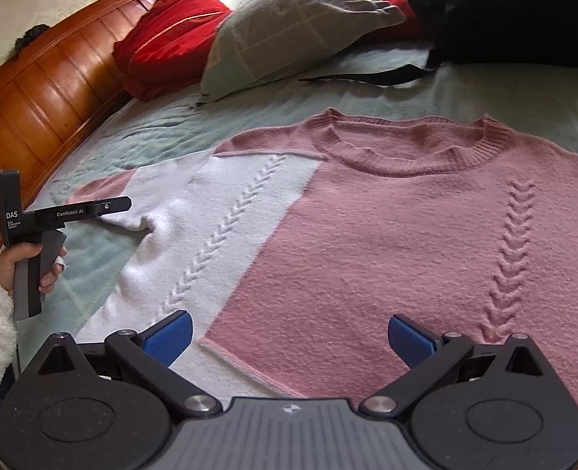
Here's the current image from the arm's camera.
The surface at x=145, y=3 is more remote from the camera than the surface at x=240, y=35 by 0.582 metres.
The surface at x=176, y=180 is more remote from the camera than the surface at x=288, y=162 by 0.079 metres.
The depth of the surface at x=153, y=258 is 0.293 metres.
